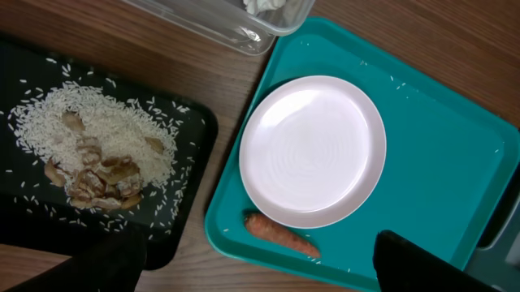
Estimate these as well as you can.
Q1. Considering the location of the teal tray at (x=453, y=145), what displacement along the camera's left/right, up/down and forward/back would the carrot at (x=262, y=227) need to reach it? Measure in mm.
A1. 278 mm to the right, 97 mm up, 68 mm forward

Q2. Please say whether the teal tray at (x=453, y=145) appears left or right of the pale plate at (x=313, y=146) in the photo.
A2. right

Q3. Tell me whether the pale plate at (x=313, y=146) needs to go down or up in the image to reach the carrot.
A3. down

